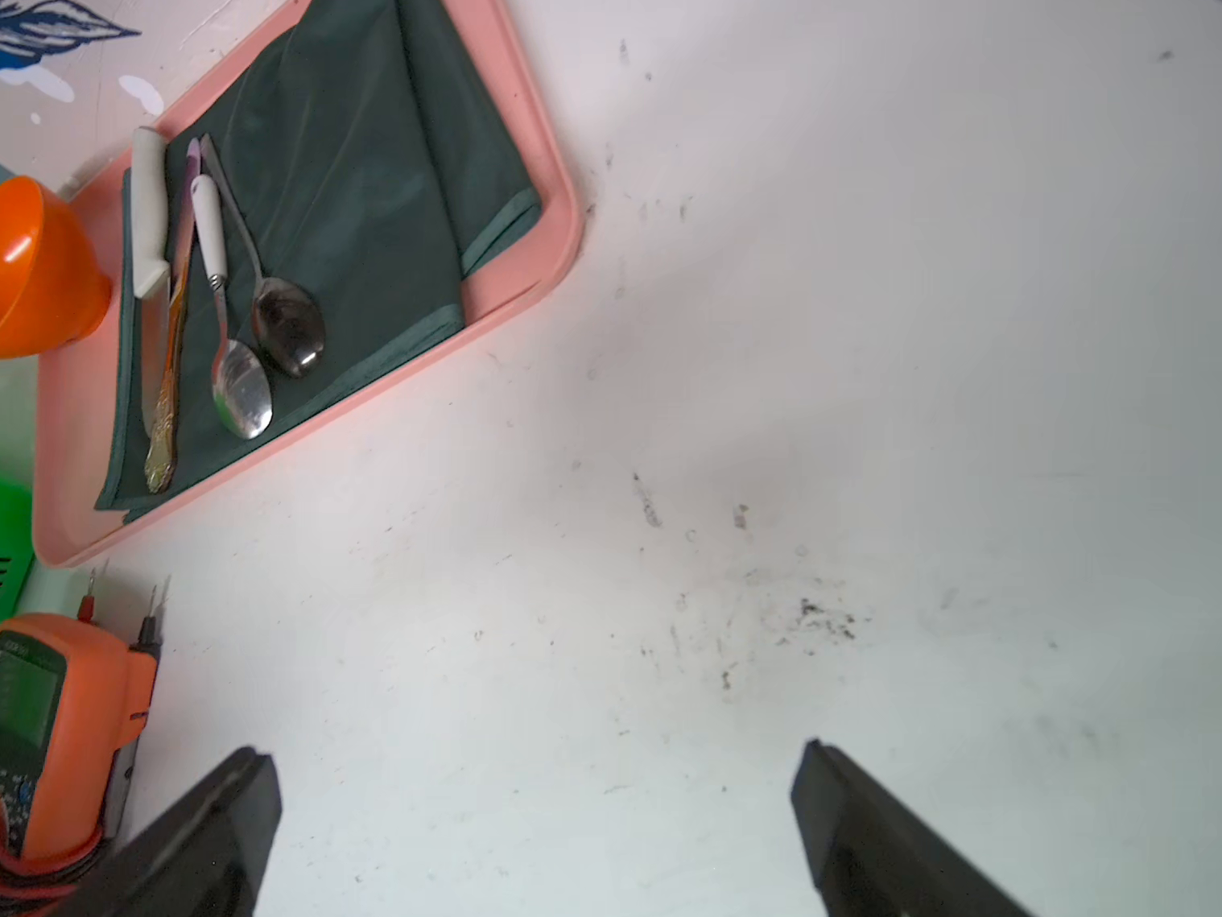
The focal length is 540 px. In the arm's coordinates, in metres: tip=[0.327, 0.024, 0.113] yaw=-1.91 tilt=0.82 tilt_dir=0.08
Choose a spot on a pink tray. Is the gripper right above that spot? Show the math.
Pink tray: pixel (80, 531)
Spot straight below the gripper: (654, 699)
Error right in the image ≈ -0.353 m
Error up in the image ≈ 0.071 m
Image right, in the arm's axes = (cos(yaw), sin(yaw)) = (cos(-1.91), sin(-1.91)) = (-0.333, -0.943)
Image up, in the arm's axes = (-sin(yaw), cos(yaw)) = (0.943, -0.333)
Move = error right × image right + error up × image up = -0.353 × (-0.333, -0.943) + 0.071 × (0.943, -0.333) = (0.185, 0.309) m
Target = tip + move = (0.327, 0.024) + (0.185, 0.309) = (0.512, 0.333) m
Length of the move = √(0.185² + 0.309²) = 0.360 m
Lined up (within 0.02 m)? 0.360 ≥ 0.02, so no
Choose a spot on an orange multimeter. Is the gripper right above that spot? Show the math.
Orange multimeter: pixel (69, 685)
Spot straight below the gripper: (654, 699)
Error right in the image ≈ -0.260 m
Error up in the image ≈ -0.006 m, after correcting for the viewing angle (in raw pixels, the point is above the landing spot)
Image right, in the arm's axes = (cos(yaw), sin(yaw)) = (cos(-1.91), sin(-1.91)) = (-0.333, -0.943)
Image up, in the arm's axes = (-sin(yaw), cos(yaw)) = (0.943, -0.333)
Move = error right × image right + error up × image up = -0.260 × (-0.333, -0.943) + (-0.006) × (0.943, -0.333) = (0.081, 0.247) m
Target = tip + move = (0.327, 0.024) + (0.081, 0.247) = (0.408, 0.271) m
Length of the move = √(0.081² + 0.247²) = 0.260 m
Lined up (within 0.02 m)? 0.260 ≥ 0.02, so no
